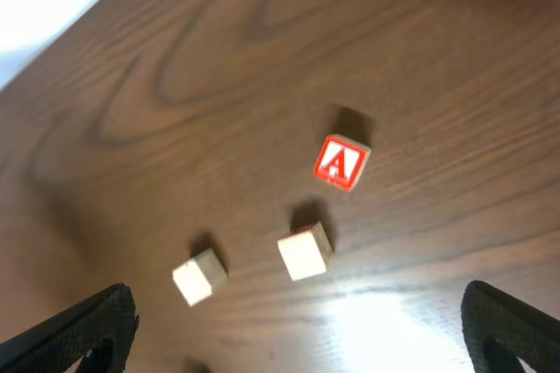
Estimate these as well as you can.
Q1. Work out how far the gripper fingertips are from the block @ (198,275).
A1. 211 millimeters.

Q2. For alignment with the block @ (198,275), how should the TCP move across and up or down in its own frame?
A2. 82 millimeters to the left / 117 millimeters down.

